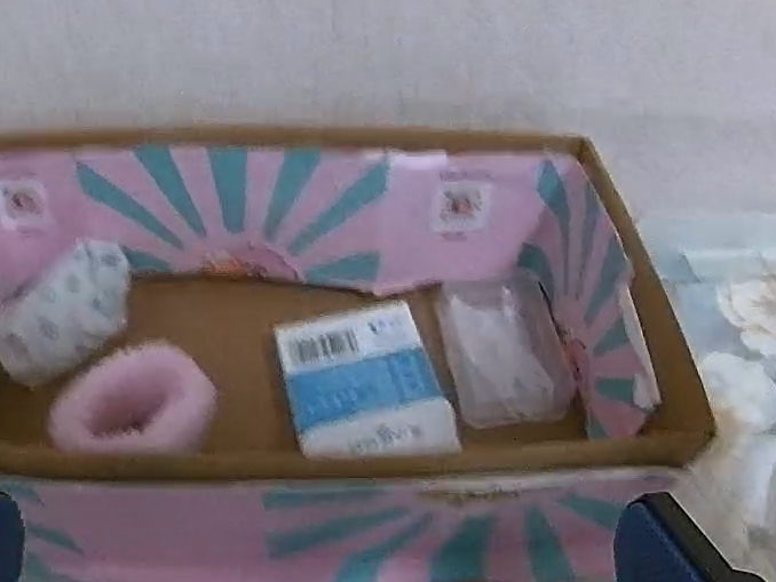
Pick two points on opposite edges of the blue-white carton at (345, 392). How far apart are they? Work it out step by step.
Actual size: about 6.5 cm
Endpoints: (288, 405), (436, 373)
Size in the image = sqrt((436 - 288)^2 + (405 - 373)^2) = 151 px
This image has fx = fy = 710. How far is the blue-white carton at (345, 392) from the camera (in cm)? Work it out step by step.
Distance from the camera = focal length * actual size / size in the image = 710 * 6.5 / 151 = 30.6 cm
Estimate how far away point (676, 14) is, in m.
0.243
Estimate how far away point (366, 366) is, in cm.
30.8
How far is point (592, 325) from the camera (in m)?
0.304
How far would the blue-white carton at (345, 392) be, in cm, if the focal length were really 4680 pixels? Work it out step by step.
Distance from the camera = focal length * actual size / size in the image = 4680 * 6.5 / 151 = 201.5 cm
